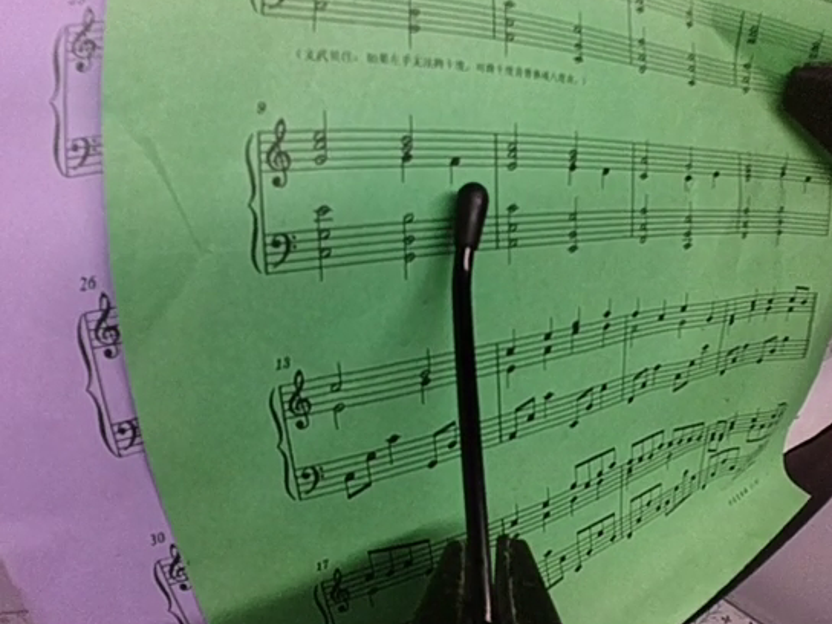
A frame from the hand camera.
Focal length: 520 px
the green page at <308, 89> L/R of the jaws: left
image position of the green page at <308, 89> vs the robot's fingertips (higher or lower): higher
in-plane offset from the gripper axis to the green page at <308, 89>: left: 3.0 cm, up: 8.4 cm
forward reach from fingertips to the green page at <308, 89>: 2.3 cm
